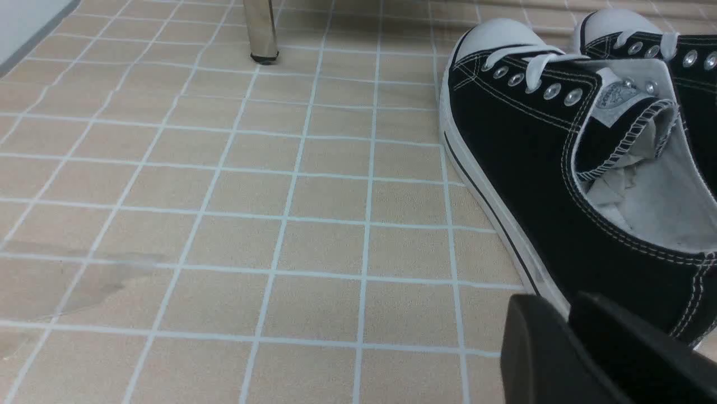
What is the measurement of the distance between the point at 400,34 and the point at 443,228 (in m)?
0.227

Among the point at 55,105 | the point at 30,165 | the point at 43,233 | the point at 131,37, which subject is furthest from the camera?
the point at 131,37

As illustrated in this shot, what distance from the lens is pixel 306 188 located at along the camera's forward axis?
11.55 inches

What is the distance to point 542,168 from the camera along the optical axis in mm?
243

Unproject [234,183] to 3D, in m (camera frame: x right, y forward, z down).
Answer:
(-0.073, 0.293, -0.014)

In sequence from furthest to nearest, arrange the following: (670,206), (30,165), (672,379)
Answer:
(30,165)
(670,206)
(672,379)

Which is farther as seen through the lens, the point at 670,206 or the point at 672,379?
the point at 670,206

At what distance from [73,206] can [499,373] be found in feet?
0.763

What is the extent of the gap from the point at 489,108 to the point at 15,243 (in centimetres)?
25.6

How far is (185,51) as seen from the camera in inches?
15.65

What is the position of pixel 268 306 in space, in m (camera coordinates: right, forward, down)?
(-0.043, 0.235, 0.045)

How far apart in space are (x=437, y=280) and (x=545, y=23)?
32.7 cm

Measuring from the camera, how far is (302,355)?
21.8 centimetres

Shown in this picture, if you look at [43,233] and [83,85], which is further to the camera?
[83,85]

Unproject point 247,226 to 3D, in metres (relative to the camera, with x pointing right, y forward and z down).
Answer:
(-0.060, 0.270, 0.010)

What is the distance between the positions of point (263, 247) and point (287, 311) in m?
0.041

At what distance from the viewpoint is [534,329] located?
0.097 meters

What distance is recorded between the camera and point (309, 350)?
0.721 feet

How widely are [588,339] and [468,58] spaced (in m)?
0.235

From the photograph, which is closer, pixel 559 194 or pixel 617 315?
pixel 617 315

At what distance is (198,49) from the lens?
0.400 metres

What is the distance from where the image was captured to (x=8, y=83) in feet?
1.161

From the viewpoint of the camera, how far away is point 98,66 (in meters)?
0.375
